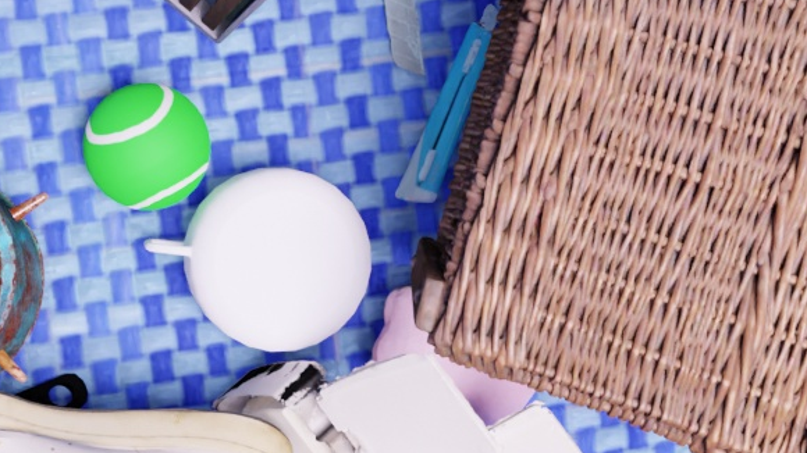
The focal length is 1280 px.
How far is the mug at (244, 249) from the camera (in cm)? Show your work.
Edge pixels: (215, 186), (342, 327)
Physical size ≈ 9.9 cm
Apparent size = √((342 - 215)² + (327 - 186)²) = 190 px
Distance = focal length × physical size / apparent size = 1280 × 9.9 / 190 = 66.7 cm
